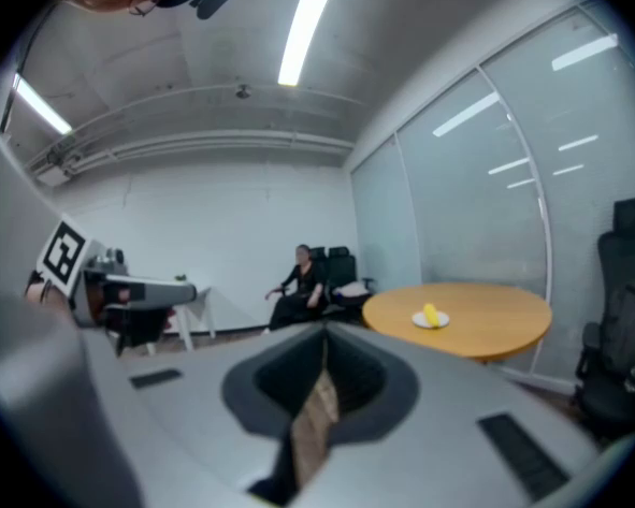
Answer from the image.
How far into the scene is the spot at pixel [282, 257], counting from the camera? 2.407 metres
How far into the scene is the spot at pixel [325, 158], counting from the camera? 2.676 metres
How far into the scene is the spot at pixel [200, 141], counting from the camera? 1.639 metres
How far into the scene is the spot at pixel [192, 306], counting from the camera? 2.008 metres
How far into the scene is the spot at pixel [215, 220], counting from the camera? 2.166 metres
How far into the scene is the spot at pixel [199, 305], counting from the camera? 2.034 metres
